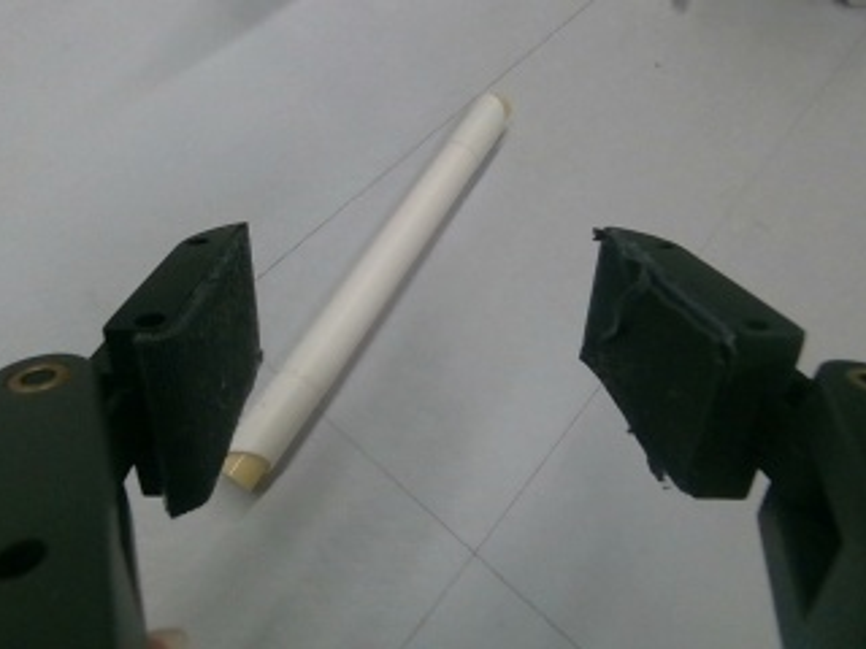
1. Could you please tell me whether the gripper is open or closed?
The gripper is open, with a wide gap between its two jaws.
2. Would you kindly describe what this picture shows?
A gripper's two dark jaws are held open above a pale tiled floor, where a white stick-like object with yellowish ends is lying.
3. Depth of the white stick-like marker located at (x=380, y=271) from the viewer? Round it. Don't use digits.
Sixteen centimetres
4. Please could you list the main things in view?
White stick with yellowish ends, dark gripper jaws, pale floor
